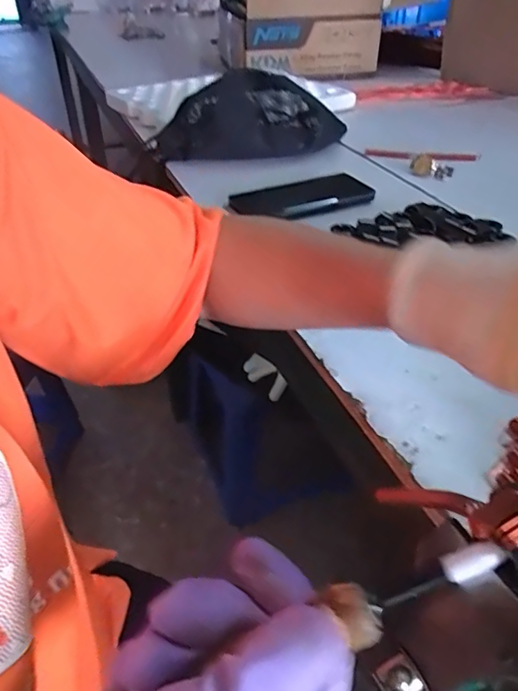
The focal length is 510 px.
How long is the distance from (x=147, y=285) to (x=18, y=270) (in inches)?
2.79

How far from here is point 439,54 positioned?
1276 millimetres

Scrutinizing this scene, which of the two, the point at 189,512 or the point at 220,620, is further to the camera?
the point at 189,512

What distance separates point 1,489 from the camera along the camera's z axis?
21.9 cm

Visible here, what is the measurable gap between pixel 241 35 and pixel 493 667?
1310 mm

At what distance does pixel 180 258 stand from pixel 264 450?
26.99 inches

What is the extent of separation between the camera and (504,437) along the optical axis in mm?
330

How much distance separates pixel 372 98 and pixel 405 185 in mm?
494

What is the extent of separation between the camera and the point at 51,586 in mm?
266

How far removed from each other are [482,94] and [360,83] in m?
0.269

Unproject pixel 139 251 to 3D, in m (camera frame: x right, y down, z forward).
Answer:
(-0.067, -0.052, 0.289)

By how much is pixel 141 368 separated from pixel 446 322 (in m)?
0.230

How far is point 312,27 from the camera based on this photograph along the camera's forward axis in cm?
114.1

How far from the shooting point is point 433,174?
69.8cm

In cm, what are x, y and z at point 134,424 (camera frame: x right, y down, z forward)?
(-29.9, 18.9, 123.4)

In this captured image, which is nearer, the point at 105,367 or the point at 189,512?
the point at 105,367

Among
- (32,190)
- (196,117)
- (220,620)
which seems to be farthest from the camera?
(196,117)

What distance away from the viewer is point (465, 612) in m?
0.174

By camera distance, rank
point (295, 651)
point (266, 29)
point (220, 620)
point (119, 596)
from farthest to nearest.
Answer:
point (266, 29), point (119, 596), point (220, 620), point (295, 651)

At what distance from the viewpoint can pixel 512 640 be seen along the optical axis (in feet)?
0.534

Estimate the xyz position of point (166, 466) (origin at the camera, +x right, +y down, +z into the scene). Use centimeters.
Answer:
(-21.4, 28.2, 119.5)

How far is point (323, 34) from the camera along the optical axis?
1163 millimetres

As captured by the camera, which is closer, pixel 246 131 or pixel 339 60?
pixel 246 131
